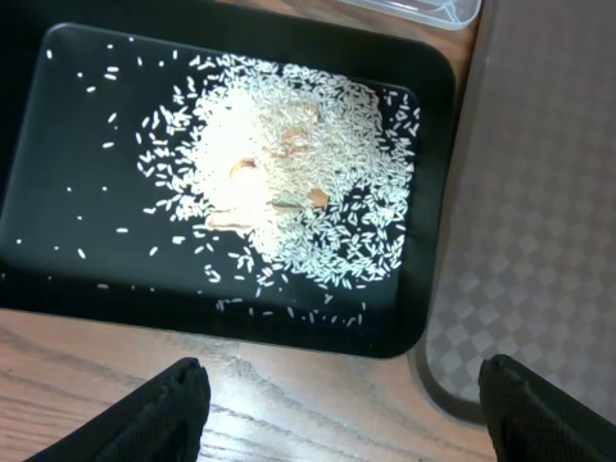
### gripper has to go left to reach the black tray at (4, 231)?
yes

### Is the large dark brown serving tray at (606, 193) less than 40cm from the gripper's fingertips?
yes

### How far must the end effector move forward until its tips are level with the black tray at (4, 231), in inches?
6

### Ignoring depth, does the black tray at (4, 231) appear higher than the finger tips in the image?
yes

